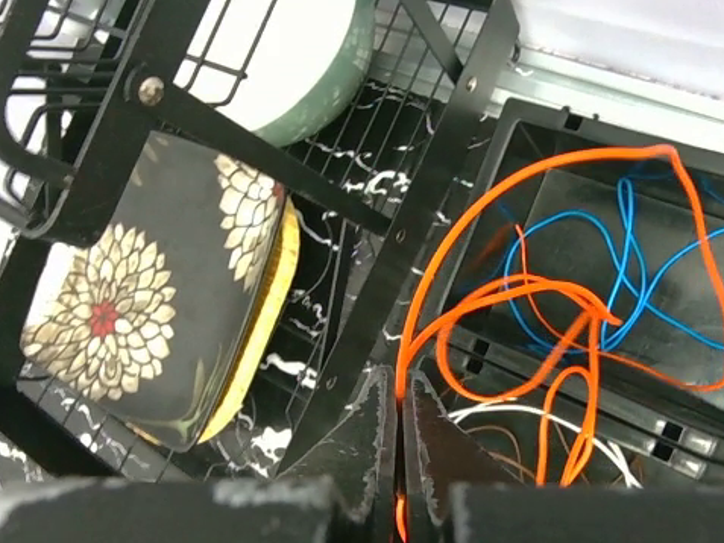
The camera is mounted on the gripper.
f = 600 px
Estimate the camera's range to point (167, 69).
190mm
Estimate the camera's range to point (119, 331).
445mm
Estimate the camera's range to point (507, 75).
391mm
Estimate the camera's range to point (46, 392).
525mm
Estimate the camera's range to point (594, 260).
328mm
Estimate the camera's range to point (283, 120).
350mm
